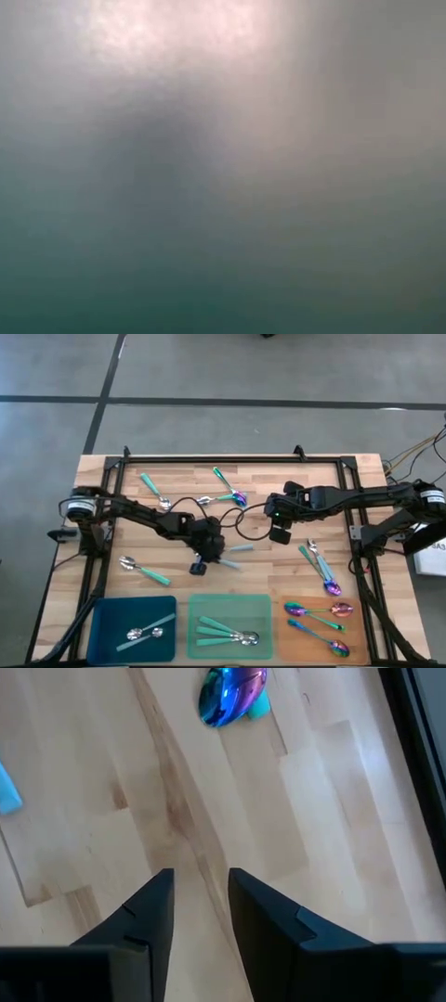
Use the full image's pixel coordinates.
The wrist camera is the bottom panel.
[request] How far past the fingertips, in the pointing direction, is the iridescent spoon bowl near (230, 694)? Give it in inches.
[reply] approx. 6.5 inches
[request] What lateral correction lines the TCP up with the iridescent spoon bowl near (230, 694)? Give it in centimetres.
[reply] right by 2.8 centimetres
